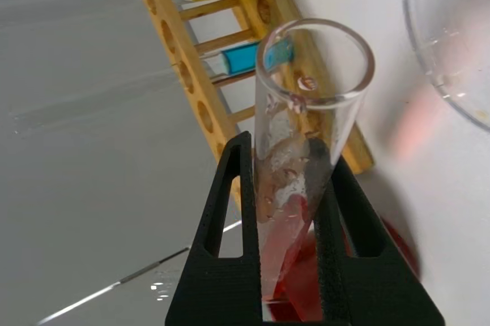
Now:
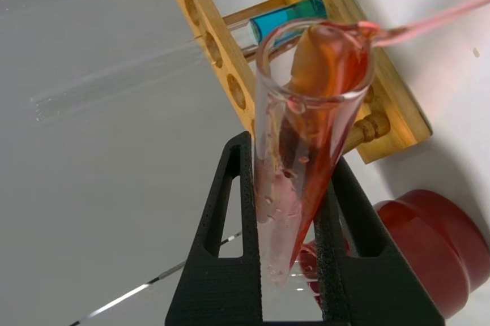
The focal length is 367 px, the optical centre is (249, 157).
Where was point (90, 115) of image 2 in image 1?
[58, 121]
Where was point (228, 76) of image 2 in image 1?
[198, 102]
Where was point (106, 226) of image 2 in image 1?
[68, 231]
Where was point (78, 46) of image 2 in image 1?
[50, 51]
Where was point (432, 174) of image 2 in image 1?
[373, 199]
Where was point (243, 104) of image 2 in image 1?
[210, 128]
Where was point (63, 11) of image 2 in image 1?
[37, 16]
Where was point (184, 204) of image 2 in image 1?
[147, 212]
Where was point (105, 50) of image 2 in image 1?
[77, 57]
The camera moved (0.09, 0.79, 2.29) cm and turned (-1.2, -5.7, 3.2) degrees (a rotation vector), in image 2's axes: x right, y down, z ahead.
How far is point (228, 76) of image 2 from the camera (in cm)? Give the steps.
Match in image 1: (198, 102)
Lens distortion: small
With the camera's turn undone = (198, 102) rotated by (1.2, 5.7, -3.2) degrees = (232, 97)
Parallax in y = 97 − 76 = 21 px
Pixels from centre = 97 − 157 = -60 px
Depth = (focal length × move down − pixels from centre × move ahead) ÷ parallax = (367 × 0.79 − (-60) × 2.29) ÷ 21 = (289.93 − (-137.4)) ÷ 21 = 427.33 ÷ 21 = 20.3 cm
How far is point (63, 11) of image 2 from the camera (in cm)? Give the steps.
Match in image 1: (37, 16)
Lens distortion: small
With the camera's turn undone = (37, 16) rotated by (1.2, 5.7, -3.2) degrees = (75, 25)
Parallax in y = 25 − 11 = 14 px
Pixels from centre = 25 − 157 = -132 px
Depth = (focal length × move down − pixels from centre × move ahead) ÷ parallax = (367 × 0.79 − (-132) × 2.29) ÷ 14 = (289.93 − (-302.28)) ÷ 14 = 592.21 ÷ 14 = 42.3 cm
